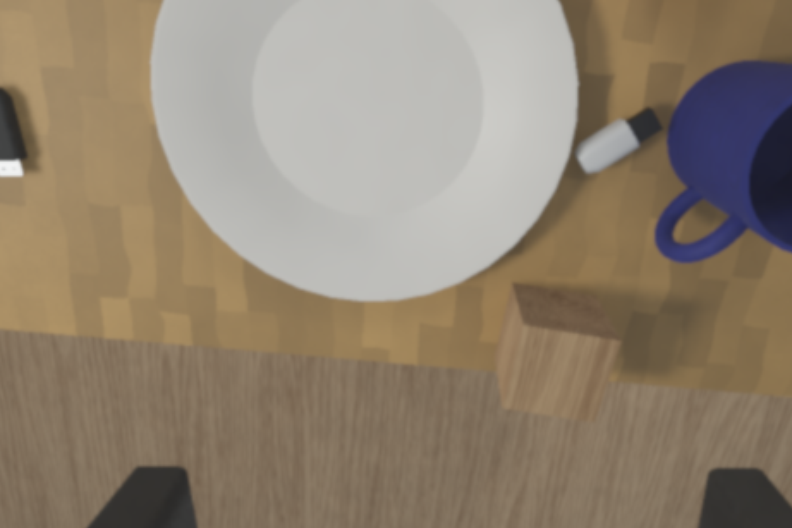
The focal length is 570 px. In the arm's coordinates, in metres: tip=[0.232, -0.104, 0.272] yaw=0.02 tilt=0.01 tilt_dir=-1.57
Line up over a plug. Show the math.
Plug: at (617, 140)
Going straight down, the gripper lands at: (444, 157)
Error right in the image: about 0.095 m
Error up in the image: about 0.013 m
Image right, in the arm's axes = (cos(yaw), sin(yaw)) = (cos(0.02), sin(0.02)) = (1.000, 0.020)
Image up, in the arm's axes = (-sin(yaw), cos(yaw)) = (-0.020, 1.000)
Move = error right * image right + error up * image up = 0.095 * (1.000, 0.020) + 0.013 * (-0.020, 1.000) = (0.095, 0.015) m
Goal = tip + move = (0.232, -0.104) + (0.095, 0.015) = (0.327, -0.089) m
Length of the move = sqrt(0.095^2 + 0.015^2) = 0.096 m
Lined up before moving (within 0.02 m)? 0.096 >= 0.02, so no
